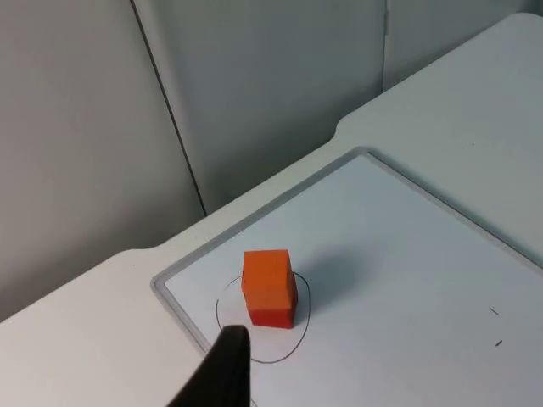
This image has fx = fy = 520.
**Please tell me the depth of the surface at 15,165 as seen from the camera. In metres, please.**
About 0.64 m.

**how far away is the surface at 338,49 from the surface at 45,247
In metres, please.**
About 0.53 m.

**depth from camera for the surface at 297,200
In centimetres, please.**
About 77 cm.

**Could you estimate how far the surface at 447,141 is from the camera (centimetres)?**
About 83 cm.

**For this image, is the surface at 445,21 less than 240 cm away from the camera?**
Yep.

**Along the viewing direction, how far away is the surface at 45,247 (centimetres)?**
About 74 cm.

